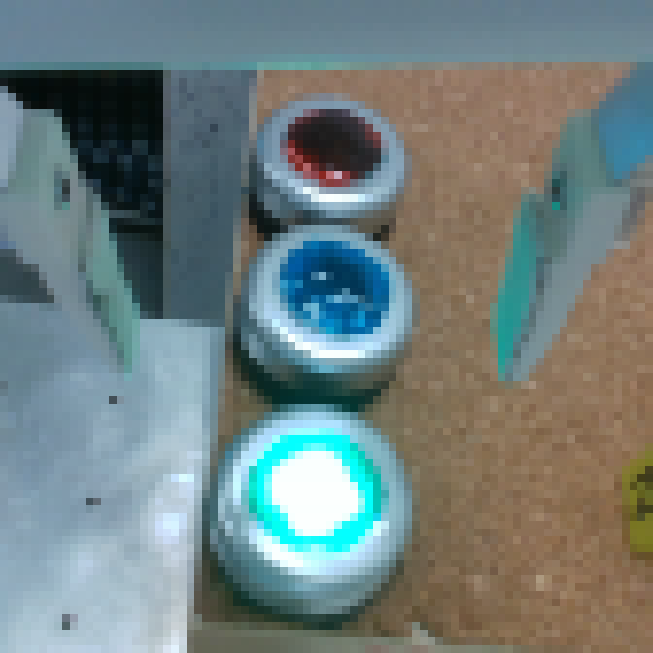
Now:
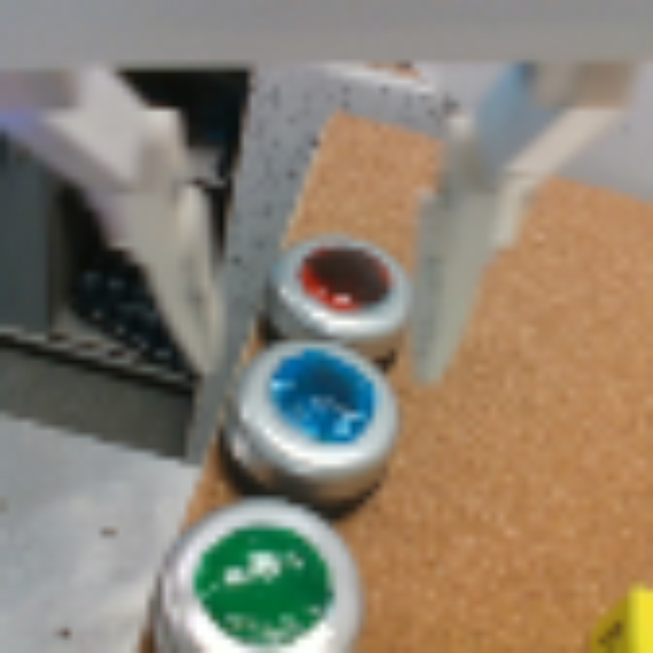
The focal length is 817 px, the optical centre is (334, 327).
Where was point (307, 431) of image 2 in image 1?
[324, 328]
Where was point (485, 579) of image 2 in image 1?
[516, 438]
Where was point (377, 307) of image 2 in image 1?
[371, 176]
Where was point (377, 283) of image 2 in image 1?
[368, 149]
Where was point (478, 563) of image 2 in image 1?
[507, 424]
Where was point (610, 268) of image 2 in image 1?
[598, 82]
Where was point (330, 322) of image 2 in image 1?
[326, 201]
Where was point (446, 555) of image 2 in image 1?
[476, 421]
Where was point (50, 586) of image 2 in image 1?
[65, 464]
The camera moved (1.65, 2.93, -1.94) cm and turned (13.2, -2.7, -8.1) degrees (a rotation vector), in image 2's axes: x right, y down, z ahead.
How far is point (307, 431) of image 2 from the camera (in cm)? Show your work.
In image 1: (324, 328)
Lens distortion: small
Corrected for the turn = (324, 328) rotated by (-13.2, 2.7, 8.1) degrees = (349, 520)
Shift in y = 520 - 431 = 89 px
Pixels from centre = 520 - 327 = 193 px
Depth = (focal length · move down - pixels from centre · move ahead) / shift = (817 · 2.93 - 193 · (-1.94)) / 89 = (2393.81 - (-374.42)) / 89 = 2768.23 / 89 = 31.1 cm
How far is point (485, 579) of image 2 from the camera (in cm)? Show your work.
In image 1: (516, 438)
Lens distortion: small
Corrected for the turn = (516, 438) rotated by (-13.2, 2.7, 8.1) degrees = (537, 672)
Shift in y = 672 - 579 = 93 px
Pixels from centre = 672 - 327 = 345 px
Depth = (focal length · move down - pixels from centre · move ahead) / shift = (817 · 2.93 - 345 · (-1.94)) / 93 = (2393.81 - (-669.3)) / 93 = 3063.11 / 93 = 32.9 cm
